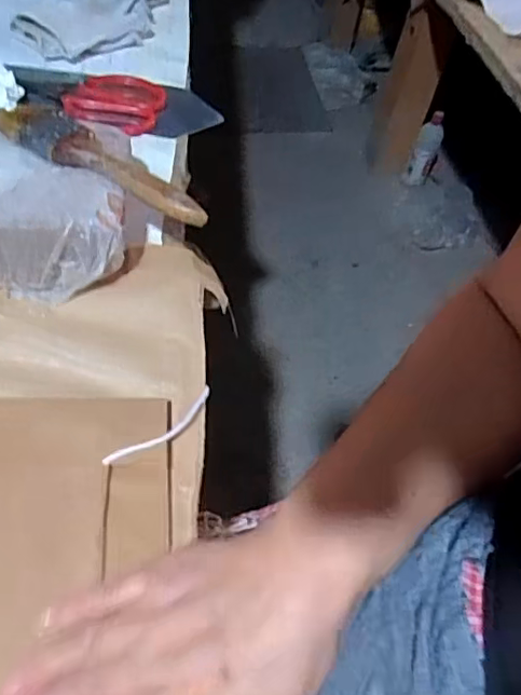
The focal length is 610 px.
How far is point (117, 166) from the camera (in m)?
0.424
